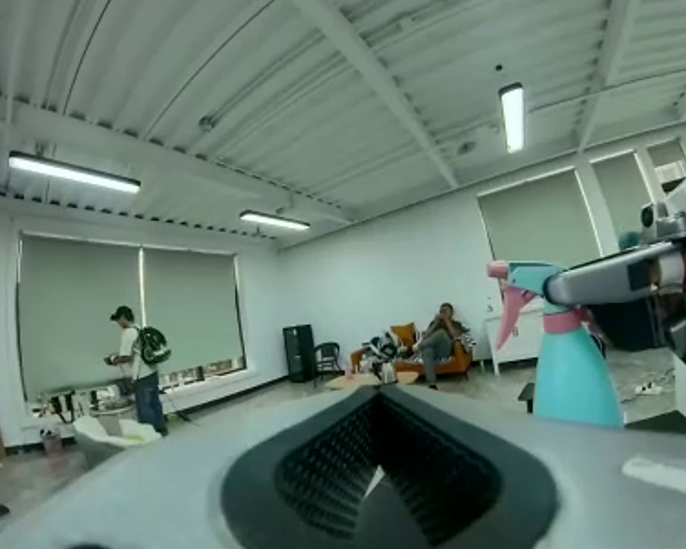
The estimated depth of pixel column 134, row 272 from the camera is 3.8 m.
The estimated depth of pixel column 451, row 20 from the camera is 1.3 m.
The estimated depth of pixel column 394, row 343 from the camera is 4.1 m.
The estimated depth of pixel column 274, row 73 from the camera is 1.7 m.
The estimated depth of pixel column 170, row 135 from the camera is 2.2 m.
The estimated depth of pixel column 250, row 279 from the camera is 5.4 m.
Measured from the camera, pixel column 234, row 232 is 5.2 m away.
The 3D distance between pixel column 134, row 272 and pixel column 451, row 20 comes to 4.9 m.
